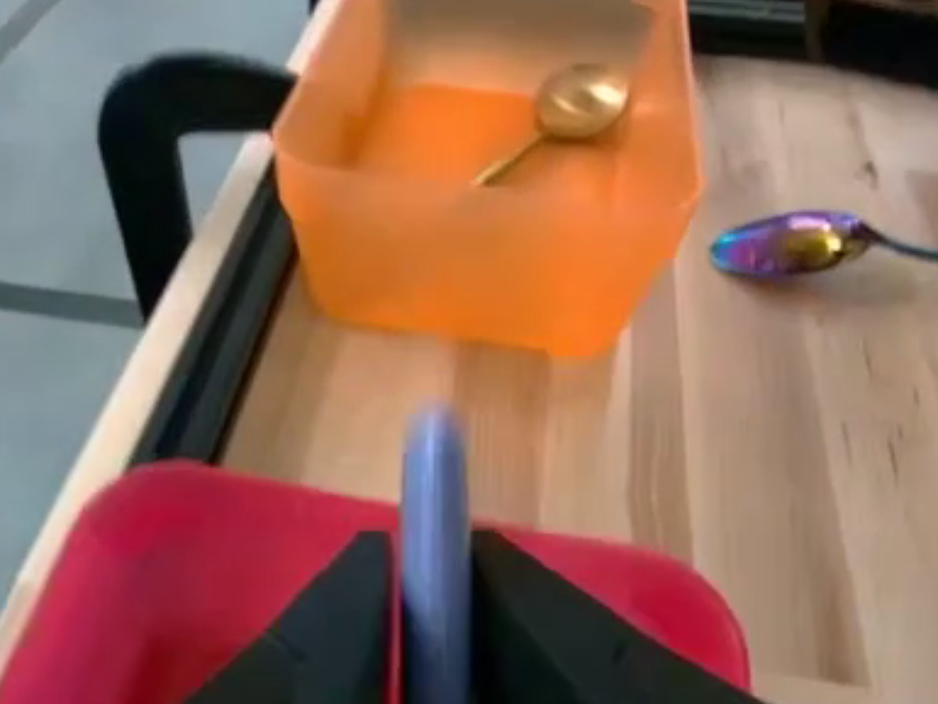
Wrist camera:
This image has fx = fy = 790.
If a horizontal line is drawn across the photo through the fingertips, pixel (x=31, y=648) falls below it.
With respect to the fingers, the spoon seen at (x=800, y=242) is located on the right.
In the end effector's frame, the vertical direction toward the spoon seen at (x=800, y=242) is up.
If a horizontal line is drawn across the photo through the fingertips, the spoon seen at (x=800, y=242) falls above it.
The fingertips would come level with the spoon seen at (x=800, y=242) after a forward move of 0.195 meters.
